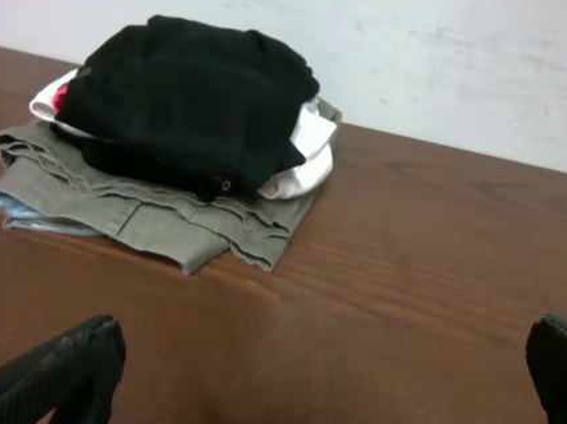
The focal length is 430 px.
Sideways, where's the black garment at (188, 92) compared to the fingertips? Left by 10 centimetres
How far ahead, along the approach direction, is the black garment at (188, 92) from the gripper fingers? 23 centimetres
i need the depth for the white garment at (297, 180) 37 centimetres
Can you confirm the jaws are lined up with the white garment at (297, 180) to within 4 centimetres? No
